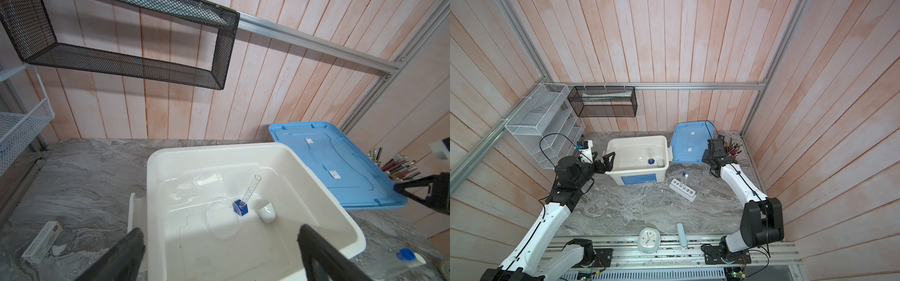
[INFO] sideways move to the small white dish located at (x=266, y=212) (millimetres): right: 124
